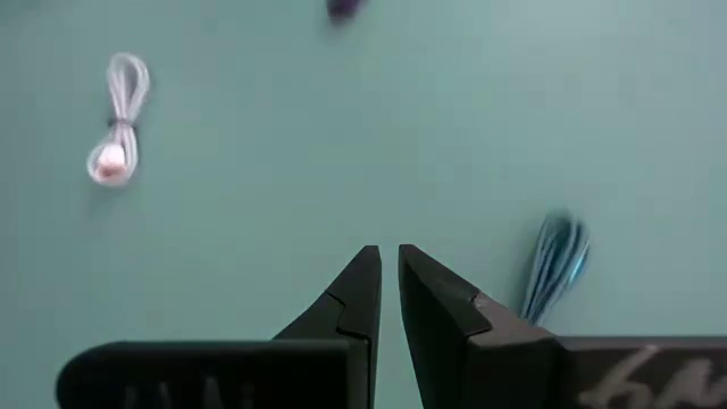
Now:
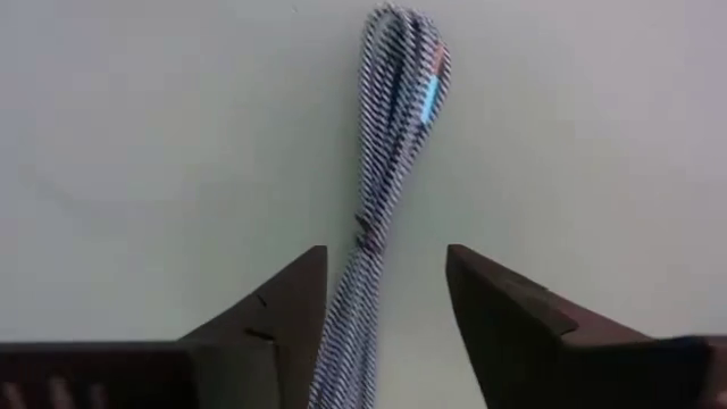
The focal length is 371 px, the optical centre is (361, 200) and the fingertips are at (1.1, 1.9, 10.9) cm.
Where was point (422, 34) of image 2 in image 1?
[580, 235]
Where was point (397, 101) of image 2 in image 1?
[555, 265]
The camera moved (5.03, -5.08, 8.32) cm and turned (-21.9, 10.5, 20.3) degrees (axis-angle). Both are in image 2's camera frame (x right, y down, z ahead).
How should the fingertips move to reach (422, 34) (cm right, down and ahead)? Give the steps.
Match in image 1: (580, 235)
Lens distortion: too large to triangulate
Depth by eye ≈ 11.5 cm
Right of the camera = (x − centre x) × depth / focal length = (422 − 361) × 11.5 / 371 = 1.9 cm
Down from the camera = (y − centre y) × depth / focal length = (34 − 200) × 11.5 / 371 = -5.1 cm
Offset = (right, down, depth) − fingertips = (1.9, -5.1, 11.5) − (1.1, 1.9, 10.9) = (0.8, -7.0, 0.6) cm
Between the fingers? no
